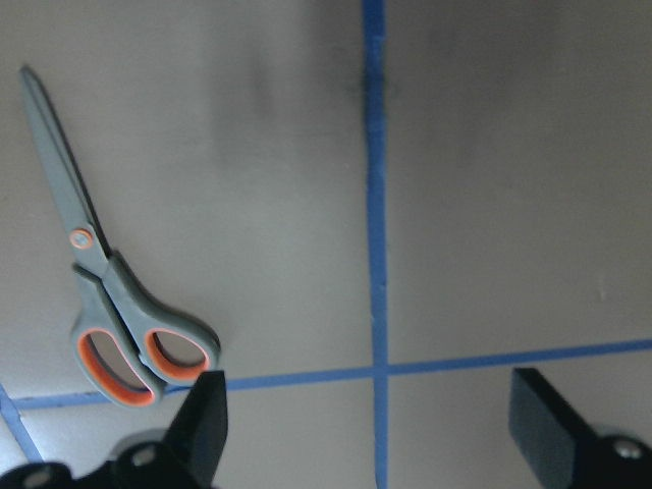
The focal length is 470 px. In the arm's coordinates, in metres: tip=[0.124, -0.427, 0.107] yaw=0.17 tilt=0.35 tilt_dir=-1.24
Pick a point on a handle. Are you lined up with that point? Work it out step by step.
Handle: at (98, 318)
Where the gripper would land: (336, 253)
Offset right in the picture ≈ -0.141 m
Offset up in the picture ≈ -0.035 m
Picture right, in the arm's axes = (cos(yaw), sin(yaw)) = (cos(0.17), sin(0.17)) = (0.986, 0.169)
Picture up, in the arm's axes = (-sin(yaw), cos(yaw)) = (-0.169, 0.986)
Move = offset right × picture right + offset up × picture up = -0.141 × (0.986, 0.169) + (-0.035) × (-0.169, 0.986) = (-0.133, -0.058) m
Target = tip + move = (0.124, -0.427) + (-0.133, -0.058) = (-0.009, -0.485) m
Length of the move = √((-0.133)² + (-0.058)²) = 0.145 m
Lined up (within 0.02 m)? 0.145 ≥ 0.02, so no
